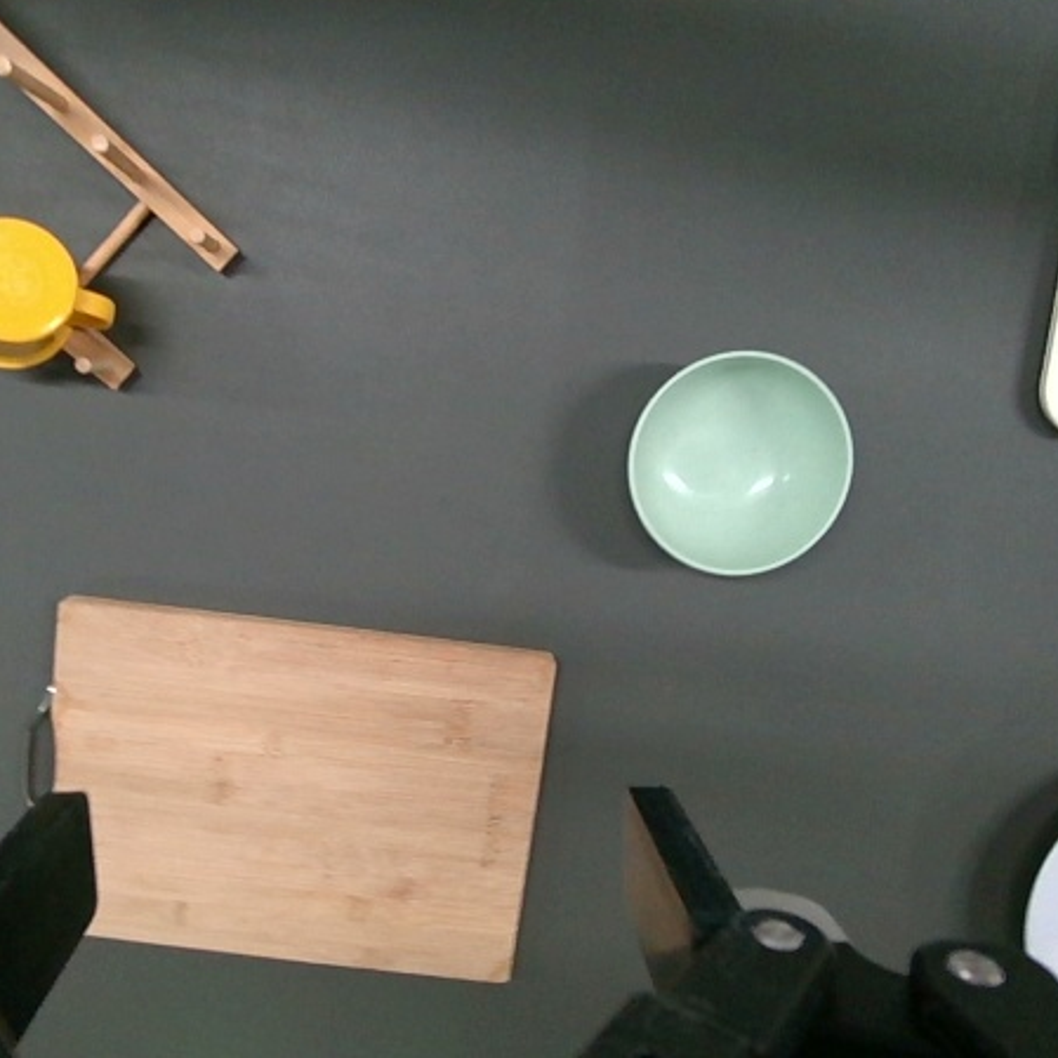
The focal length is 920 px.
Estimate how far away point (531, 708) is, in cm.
60.8
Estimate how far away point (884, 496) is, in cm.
60.1
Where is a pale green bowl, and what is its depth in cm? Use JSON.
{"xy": [738, 458], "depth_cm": 58.4}
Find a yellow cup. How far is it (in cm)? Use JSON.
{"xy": [12, 302], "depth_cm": 48.1}
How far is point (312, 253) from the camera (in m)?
0.58
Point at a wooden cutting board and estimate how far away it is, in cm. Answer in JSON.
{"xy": [314, 792], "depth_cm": 61.7}
